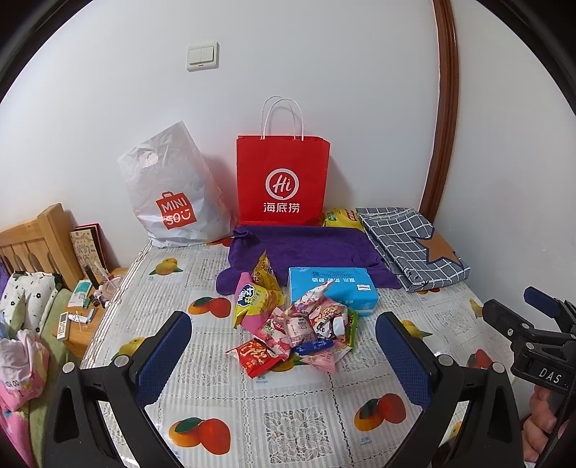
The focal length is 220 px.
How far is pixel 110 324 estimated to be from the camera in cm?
31.7

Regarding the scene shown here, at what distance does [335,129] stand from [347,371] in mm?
615

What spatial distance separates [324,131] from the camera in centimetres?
57.8

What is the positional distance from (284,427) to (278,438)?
0.059ft

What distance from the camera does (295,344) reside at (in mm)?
301

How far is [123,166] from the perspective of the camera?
42.2 centimetres

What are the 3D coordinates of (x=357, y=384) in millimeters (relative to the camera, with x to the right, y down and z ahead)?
(107, 196, 268)

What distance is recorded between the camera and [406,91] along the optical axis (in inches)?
19.73

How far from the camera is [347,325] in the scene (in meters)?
0.319

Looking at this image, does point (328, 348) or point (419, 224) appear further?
point (419, 224)

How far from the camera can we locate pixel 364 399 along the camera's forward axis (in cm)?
24.9

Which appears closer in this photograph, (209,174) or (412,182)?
(209,174)

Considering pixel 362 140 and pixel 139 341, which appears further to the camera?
pixel 362 140

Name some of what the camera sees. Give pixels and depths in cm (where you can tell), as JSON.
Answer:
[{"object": "low nightstand", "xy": [80, 337]}, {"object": "upright red paper bag", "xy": [283, 180], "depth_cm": 54.2}, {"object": "table", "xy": [299, 414], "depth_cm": 23.5}, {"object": "white Miniso plastic bag", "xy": [172, 191], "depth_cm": 46.5}, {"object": "blue tissue pack", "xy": [332, 288]}, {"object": "purple towel", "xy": [302, 248], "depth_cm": 57.2}]

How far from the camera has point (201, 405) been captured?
231 mm

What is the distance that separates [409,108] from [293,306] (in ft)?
2.367

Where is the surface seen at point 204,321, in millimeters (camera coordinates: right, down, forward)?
(-141, 126, 361)

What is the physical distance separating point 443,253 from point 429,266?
3.53 inches
